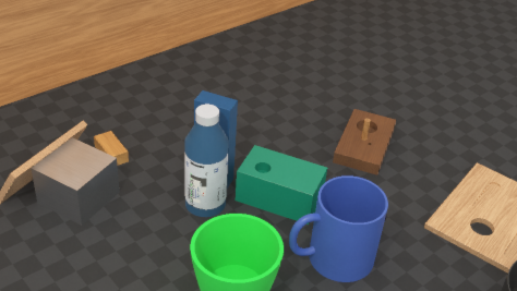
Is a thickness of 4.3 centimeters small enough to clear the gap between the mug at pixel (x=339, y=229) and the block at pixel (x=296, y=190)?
no

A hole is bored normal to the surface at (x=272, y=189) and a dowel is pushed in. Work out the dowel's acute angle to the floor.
1 deg

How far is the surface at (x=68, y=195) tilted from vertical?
0 deg

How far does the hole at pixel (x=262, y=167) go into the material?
1.5 centimeters

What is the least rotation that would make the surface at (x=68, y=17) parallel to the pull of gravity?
0 deg

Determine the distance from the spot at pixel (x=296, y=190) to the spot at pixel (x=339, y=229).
12.2 centimeters

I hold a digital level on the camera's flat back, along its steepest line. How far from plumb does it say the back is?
39 deg

